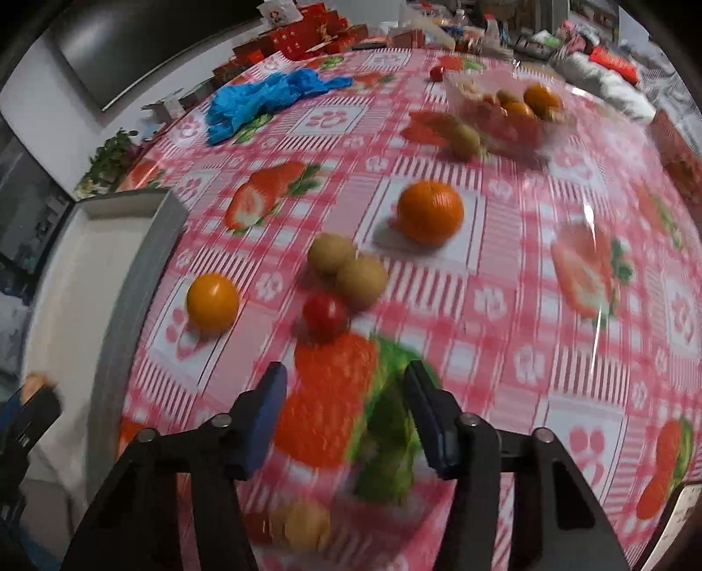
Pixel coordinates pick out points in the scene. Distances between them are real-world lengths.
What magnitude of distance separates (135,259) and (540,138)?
319mm

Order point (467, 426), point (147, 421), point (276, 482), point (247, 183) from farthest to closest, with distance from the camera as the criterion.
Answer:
1. point (247, 183)
2. point (147, 421)
3. point (276, 482)
4. point (467, 426)

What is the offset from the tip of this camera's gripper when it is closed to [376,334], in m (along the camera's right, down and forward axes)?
(0.015, -0.019, 0.008)

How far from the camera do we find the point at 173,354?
0.521 ft

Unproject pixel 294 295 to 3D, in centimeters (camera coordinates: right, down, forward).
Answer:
(-2.9, -0.3, 15.7)

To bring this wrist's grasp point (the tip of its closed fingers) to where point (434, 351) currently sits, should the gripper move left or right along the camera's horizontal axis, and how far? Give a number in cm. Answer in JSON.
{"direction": "right", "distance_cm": 4.3}

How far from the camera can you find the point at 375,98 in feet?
0.813

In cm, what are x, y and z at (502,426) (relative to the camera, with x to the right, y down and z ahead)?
(7.6, 6.0, 10.3)

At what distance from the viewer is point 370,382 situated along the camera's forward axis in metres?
0.127

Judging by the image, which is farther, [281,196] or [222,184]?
[222,184]

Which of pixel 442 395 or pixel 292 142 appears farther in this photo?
pixel 292 142

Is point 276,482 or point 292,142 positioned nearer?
point 276,482

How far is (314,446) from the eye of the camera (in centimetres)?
11.9

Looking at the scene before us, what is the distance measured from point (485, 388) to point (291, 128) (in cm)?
29.6

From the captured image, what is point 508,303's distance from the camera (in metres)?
0.127

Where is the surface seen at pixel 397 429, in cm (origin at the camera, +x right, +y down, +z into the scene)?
(2.5, 6.1, 11.4)

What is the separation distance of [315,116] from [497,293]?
0.863 ft

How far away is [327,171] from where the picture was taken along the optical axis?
0.200 metres

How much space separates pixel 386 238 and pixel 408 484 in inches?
5.36

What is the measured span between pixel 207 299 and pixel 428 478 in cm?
14.5

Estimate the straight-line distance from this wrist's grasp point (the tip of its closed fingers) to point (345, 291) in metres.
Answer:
0.041

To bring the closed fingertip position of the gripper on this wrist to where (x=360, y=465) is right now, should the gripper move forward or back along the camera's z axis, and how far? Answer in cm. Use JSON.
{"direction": "back", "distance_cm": 1.9}

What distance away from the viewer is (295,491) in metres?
0.110

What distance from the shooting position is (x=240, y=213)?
0.663 feet

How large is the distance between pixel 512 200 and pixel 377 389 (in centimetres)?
15.5

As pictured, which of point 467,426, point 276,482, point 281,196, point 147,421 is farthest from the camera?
point 281,196

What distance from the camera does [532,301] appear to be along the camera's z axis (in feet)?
0.406
